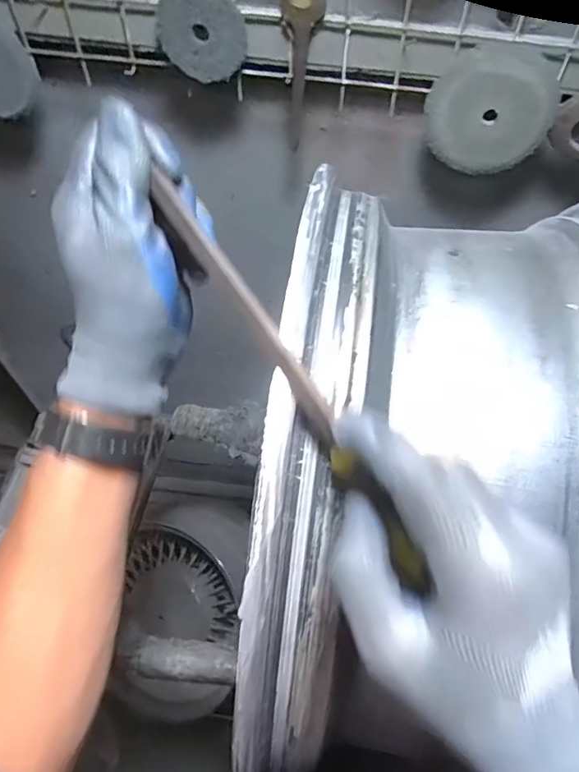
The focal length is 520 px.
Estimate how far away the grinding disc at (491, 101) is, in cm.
53.9
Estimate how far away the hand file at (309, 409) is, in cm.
26.1
